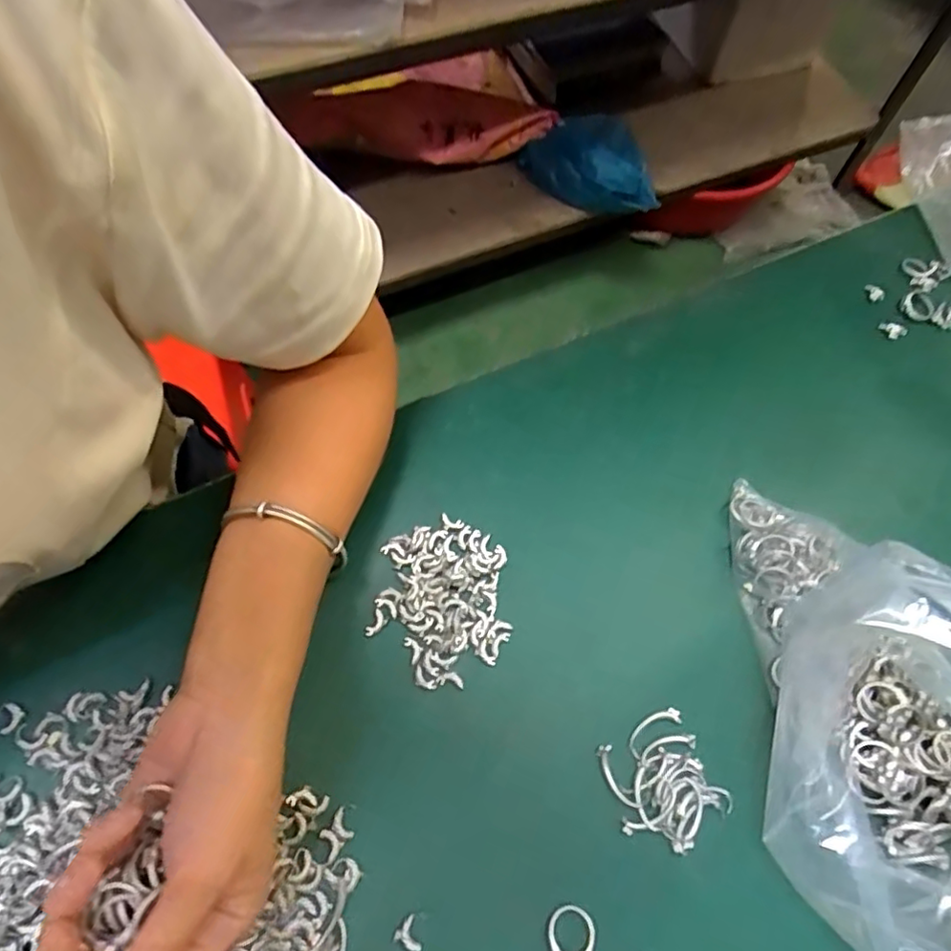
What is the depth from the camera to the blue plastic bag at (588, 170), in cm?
106.6
